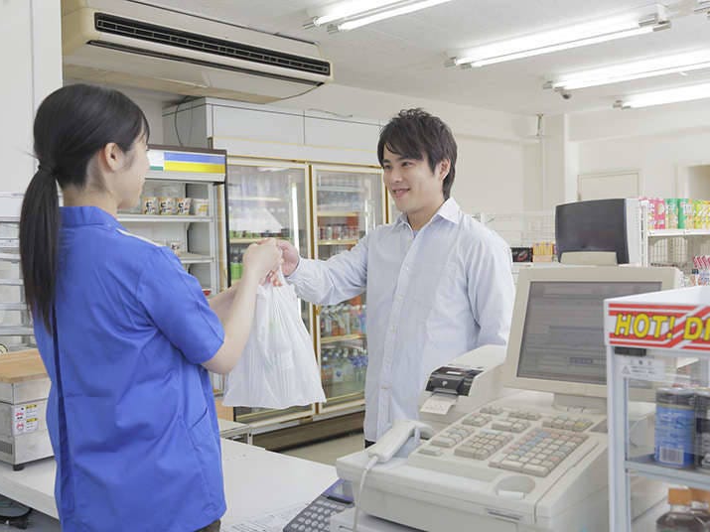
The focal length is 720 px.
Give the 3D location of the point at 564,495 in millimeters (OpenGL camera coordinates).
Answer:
(299, -328, -1033)

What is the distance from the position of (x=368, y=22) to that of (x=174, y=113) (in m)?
1.83

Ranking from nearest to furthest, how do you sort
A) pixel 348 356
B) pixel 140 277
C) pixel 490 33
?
pixel 140 277, pixel 490 33, pixel 348 356

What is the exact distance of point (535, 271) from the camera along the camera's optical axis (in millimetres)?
1414

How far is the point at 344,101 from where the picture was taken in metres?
7.07

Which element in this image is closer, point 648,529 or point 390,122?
point 648,529

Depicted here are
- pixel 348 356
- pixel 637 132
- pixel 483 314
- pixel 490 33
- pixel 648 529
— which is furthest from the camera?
pixel 637 132

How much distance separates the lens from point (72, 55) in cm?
419

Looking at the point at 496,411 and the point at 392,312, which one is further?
the point at 392,312

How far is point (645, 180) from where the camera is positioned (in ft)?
28.7

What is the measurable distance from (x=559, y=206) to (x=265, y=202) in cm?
254

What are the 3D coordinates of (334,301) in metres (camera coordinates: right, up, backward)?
(-0.07, -0.12, -2.39)

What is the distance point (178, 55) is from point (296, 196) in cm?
180

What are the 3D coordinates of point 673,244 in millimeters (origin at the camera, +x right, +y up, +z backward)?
(2807, 188, -6377)

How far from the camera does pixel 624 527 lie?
1022 millimetres

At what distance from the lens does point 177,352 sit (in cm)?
137

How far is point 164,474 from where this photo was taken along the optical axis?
1.32 m

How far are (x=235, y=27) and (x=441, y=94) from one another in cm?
321

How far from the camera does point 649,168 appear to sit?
868cm

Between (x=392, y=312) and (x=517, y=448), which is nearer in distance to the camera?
(x=517, y=448)

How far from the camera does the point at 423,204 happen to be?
85.2 inches

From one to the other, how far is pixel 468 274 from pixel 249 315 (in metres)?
0.79

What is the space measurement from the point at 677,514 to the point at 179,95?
529 centimetres
